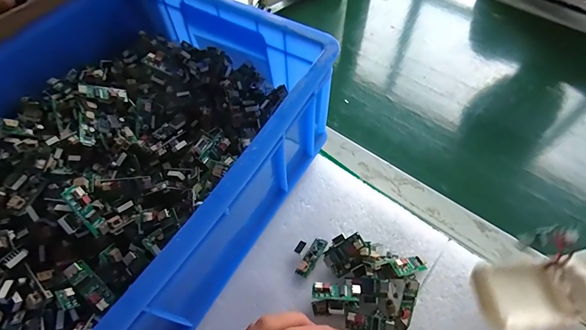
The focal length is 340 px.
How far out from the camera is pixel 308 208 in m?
0.34

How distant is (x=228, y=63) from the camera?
34.8 cm

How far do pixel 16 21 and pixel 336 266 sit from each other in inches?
14.23

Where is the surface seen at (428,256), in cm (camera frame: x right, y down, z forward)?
(12.3, 8.3, 30.8)

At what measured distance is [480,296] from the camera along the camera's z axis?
0.22 meters

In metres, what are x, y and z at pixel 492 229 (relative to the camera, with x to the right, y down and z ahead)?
(0.210, 0.068, 0.357)

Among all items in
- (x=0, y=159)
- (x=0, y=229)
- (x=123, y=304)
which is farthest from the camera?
(x=0, y=159)

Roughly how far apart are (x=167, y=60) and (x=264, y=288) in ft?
0.78

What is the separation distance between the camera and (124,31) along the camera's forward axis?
36.0 cm

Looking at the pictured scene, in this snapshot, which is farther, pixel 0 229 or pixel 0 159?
pixel 0 159

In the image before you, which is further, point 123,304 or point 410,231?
point 410,231

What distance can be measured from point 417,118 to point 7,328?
449mm

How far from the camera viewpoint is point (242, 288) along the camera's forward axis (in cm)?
30.0

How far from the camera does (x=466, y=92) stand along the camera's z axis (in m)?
0.47

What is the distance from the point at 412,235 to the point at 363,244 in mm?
58

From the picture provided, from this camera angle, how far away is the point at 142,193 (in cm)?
27.3

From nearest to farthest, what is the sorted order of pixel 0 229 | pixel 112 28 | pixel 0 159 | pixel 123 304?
pixel 123 304, pixel 0 229, pixel 0 159, pixel 112 28

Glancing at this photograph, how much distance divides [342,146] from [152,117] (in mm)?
215

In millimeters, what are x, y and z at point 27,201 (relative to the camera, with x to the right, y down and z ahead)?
(-194, 26, 248)

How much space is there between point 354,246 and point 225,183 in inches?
5.34

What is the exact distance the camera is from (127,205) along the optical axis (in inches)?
10.40

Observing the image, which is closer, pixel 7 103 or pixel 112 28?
pixel 7 103

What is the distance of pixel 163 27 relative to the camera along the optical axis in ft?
1.26
